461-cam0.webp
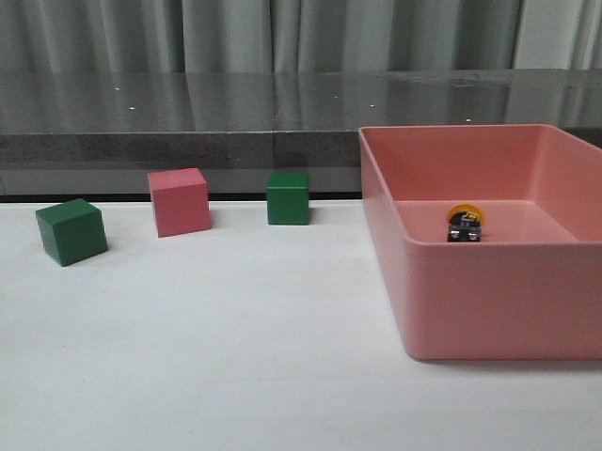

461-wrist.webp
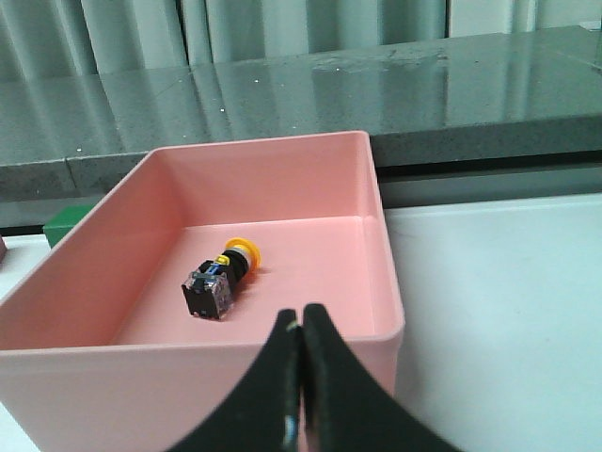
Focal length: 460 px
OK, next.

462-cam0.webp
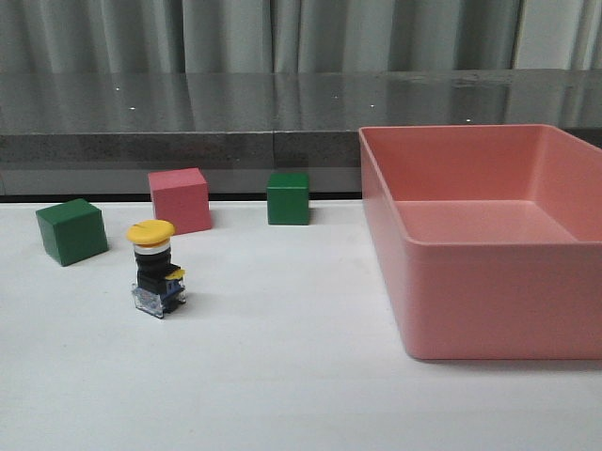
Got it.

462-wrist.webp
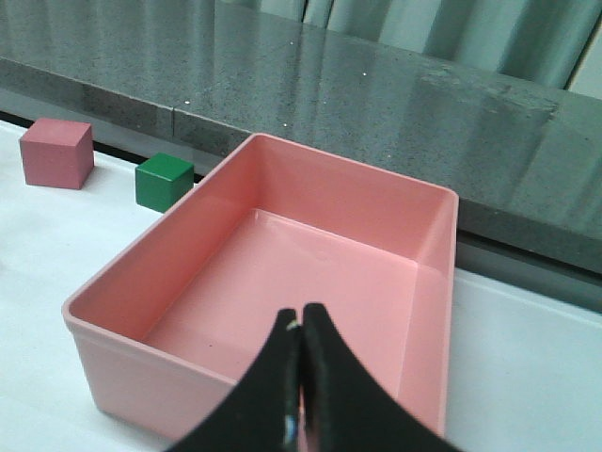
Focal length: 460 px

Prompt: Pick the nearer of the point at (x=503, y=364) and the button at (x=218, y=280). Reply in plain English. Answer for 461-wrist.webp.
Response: Going with the point at (x=503, y=364).

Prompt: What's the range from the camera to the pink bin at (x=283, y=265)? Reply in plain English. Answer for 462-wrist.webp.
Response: Its depth is about 50.0 centimeters.

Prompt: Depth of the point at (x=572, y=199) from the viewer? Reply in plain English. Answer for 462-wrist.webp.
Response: I'd say 55.9 centimeters.

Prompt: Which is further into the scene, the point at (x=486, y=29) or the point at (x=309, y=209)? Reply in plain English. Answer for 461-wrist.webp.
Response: The point at (x=486, y=29) is farther.

